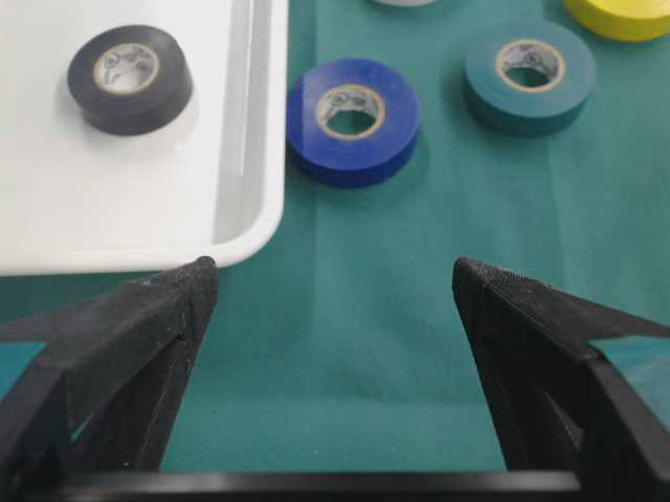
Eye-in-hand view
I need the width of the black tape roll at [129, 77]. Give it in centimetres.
Around 6.4 cm.
